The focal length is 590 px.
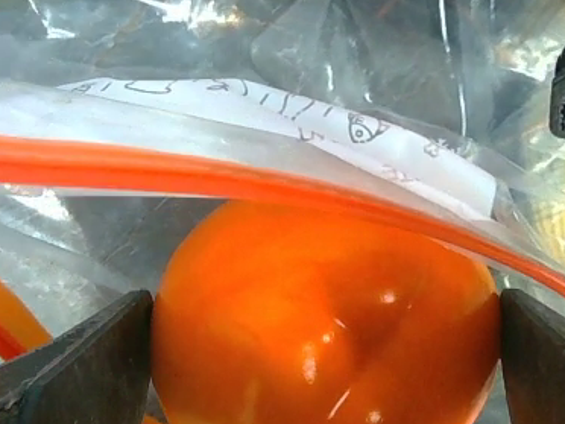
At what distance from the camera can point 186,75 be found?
18.3cm

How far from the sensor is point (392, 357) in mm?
116

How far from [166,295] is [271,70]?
0.278ft

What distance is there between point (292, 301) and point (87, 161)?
0.05 metres

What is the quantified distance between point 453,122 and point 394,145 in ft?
0.20

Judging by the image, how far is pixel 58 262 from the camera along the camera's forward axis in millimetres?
183

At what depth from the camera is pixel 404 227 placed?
0.12 m

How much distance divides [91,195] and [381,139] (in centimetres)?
9.3

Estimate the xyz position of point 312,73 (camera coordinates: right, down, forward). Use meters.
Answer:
(0.010, -0.044, 0.188)

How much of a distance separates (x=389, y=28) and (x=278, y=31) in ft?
0.12

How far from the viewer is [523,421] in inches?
2.76

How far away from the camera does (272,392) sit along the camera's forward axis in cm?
11.2

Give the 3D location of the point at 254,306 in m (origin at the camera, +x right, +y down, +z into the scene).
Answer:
(-0.005, 0.019, 0.117)

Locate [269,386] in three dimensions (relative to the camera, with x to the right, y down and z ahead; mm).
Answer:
(-2, 33, 112)

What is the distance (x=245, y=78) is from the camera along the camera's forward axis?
0.608ft

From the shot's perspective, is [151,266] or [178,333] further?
[151,266]

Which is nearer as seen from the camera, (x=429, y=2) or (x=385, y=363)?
(x=385, y=363)

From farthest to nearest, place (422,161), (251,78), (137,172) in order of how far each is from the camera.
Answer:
(251,78) > (422,161) > (137,172)

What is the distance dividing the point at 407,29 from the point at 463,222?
86mm

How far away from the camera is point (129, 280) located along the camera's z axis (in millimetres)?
187

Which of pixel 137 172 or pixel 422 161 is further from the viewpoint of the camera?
pixel 422 161

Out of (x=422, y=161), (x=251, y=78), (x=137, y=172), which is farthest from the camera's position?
(x=251, y=78)

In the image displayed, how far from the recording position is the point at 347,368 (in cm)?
11.4
